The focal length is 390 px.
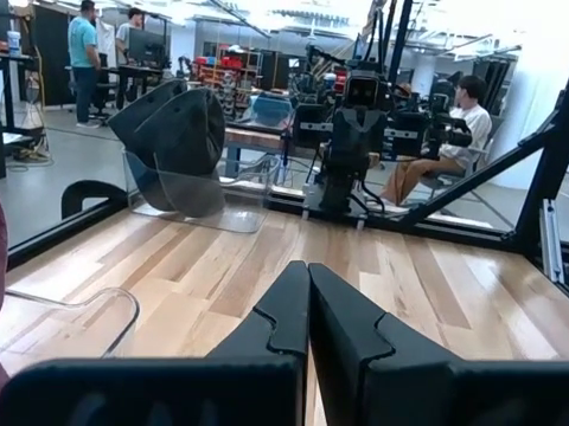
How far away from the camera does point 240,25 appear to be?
4382mm

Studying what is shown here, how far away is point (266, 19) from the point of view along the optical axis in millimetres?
4231

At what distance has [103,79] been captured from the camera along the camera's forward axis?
4812 millimetres

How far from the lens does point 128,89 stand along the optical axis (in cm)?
485.9

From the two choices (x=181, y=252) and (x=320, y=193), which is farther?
(x=320, y=193)

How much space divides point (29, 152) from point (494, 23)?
521.3 cm

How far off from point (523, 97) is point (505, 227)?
4471 millimetres

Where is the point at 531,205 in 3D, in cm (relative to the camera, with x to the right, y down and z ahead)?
(45.8, -1.4, 71.3)

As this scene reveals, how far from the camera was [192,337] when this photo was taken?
14.75 inches

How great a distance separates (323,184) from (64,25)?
513.1 centimetres

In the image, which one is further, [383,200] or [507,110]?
[507,110]

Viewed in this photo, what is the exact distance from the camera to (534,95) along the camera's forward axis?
435.9 centimetres

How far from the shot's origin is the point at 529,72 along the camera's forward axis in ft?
14.21

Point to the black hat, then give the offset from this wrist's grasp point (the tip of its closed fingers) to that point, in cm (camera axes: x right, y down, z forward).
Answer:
(179, 133), offset (-17.2, -14.5, 48.8)

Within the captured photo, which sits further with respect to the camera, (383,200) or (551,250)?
(383,200)

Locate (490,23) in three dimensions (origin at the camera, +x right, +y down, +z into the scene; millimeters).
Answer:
(2304, -2131, 4314)

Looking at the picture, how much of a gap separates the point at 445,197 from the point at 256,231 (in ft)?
1.21

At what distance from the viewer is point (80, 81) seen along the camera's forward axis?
181.37 inches
